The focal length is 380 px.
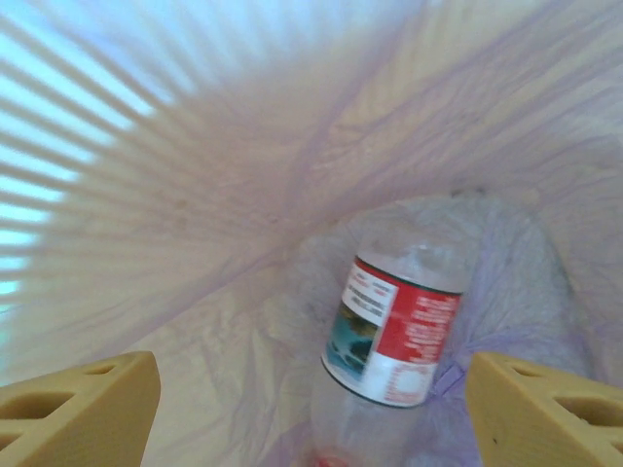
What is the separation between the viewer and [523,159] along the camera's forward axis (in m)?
0.185

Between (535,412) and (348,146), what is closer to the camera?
(535,412)

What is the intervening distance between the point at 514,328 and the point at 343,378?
124mm

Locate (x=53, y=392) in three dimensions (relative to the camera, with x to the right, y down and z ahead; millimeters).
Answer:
(-48, 30, 71)

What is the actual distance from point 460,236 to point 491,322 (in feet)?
0.193

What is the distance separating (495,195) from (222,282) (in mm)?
200

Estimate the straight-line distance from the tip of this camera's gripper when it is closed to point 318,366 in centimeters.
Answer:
18.6

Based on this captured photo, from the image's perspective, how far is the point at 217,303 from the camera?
283mm

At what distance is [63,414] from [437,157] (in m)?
0.160

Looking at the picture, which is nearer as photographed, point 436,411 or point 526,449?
point 526,449

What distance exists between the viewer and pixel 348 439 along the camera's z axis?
0.753 ft

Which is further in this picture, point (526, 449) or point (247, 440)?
point (247, 440)

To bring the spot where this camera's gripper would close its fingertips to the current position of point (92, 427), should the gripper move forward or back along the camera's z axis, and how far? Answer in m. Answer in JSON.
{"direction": "back", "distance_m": 0.025}

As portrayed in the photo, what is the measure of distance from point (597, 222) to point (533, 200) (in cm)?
4.3

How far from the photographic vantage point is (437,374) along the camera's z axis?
248 millimetres

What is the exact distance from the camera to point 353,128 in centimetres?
12.4

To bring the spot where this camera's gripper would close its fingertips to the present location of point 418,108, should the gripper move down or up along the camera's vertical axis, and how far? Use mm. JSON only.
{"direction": "up", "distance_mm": 71}

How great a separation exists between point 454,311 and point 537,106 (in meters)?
0.115

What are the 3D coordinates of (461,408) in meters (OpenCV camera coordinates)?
(0.098, 0.114, 0.245)

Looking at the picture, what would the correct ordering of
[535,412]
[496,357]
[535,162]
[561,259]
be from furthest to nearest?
[561,259] → [535,162] → [496,357] → [535,412]

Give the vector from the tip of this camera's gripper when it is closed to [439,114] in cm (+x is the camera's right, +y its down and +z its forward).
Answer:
(4.2, -7.2, 3.0)

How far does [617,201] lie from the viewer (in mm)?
178

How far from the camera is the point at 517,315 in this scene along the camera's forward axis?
0.247 m

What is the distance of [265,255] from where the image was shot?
27.7 cm

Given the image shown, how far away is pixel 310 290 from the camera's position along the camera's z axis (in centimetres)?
27.4

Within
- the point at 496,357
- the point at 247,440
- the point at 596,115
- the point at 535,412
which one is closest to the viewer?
the point at 535,412

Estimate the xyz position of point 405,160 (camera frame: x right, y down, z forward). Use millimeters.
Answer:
(42, -31, 168)
